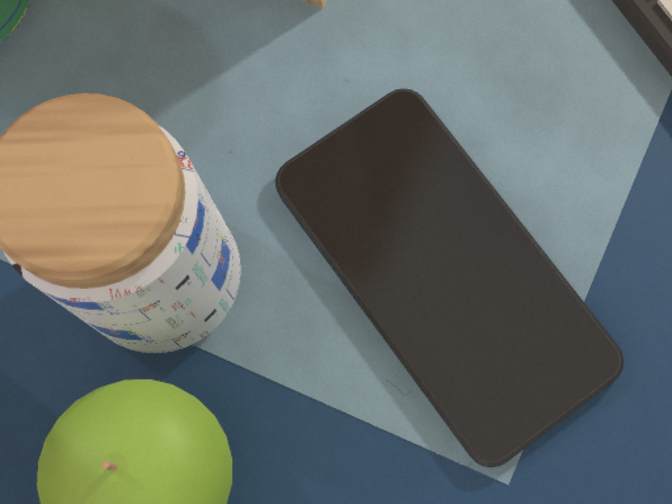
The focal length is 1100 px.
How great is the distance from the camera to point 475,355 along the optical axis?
0.42m

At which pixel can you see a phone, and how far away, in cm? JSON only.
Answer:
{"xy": [449, 277], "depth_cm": 42.8}

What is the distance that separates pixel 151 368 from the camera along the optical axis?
43.6cm

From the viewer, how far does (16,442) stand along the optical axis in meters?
0.43

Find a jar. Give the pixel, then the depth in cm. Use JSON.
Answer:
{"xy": [110, 222], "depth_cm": 33.1}

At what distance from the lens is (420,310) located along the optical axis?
1.397ft

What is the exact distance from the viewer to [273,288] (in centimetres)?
44.1

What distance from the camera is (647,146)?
0.45m

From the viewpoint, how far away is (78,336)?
0.44 m

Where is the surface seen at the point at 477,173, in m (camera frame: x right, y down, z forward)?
(0.057, -0.031, 0.439)

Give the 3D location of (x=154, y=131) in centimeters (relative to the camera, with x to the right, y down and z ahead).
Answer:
(-5.5, -3.6, 33.8)

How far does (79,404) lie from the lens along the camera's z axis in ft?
1.26
